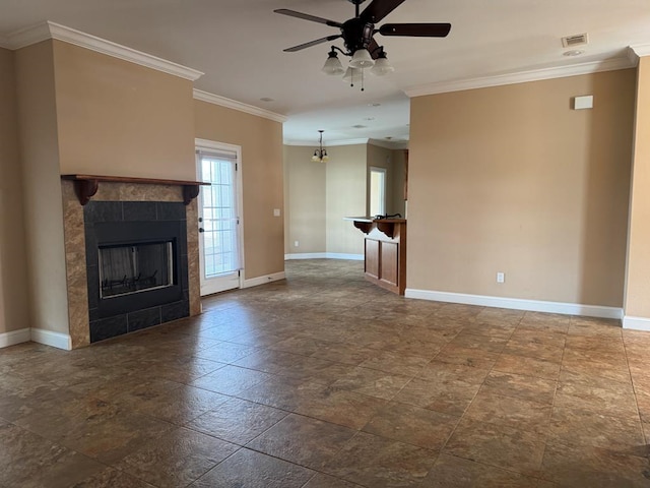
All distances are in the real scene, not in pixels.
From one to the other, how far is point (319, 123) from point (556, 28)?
4704 millimetres

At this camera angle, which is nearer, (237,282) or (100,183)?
(100,183)

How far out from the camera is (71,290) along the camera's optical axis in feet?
12.2

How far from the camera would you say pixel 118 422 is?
8.09 feet

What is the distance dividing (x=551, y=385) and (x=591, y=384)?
0.93ft

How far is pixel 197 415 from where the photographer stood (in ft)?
8.32

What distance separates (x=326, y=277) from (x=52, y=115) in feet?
16.2

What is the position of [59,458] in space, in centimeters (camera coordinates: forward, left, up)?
(212, 133, -107)

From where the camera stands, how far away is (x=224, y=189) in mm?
6168

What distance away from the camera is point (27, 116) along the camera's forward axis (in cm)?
379

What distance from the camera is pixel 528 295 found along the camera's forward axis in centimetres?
508

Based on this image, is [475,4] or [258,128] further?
[258,128]

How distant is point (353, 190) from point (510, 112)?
16.8ft

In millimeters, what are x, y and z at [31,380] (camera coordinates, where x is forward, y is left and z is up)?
(3074, 2121, -989)

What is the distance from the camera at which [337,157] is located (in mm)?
10047

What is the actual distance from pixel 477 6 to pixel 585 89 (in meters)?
2.22

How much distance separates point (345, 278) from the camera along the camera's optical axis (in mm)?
7484

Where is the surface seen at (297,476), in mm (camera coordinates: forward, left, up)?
(1963, 129, -1073)

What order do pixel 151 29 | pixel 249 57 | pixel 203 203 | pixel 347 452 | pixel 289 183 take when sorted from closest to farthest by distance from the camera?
pixel 347 452
pixel 151 29
pixel 249 57
pixel 203 203
pixel 289 183

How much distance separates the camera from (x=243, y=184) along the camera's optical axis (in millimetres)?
6418

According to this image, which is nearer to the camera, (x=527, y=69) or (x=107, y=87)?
(x=107, y=87)

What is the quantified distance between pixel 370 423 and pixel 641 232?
11.6 feet

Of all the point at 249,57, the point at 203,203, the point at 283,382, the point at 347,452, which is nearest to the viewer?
the point at 347,452
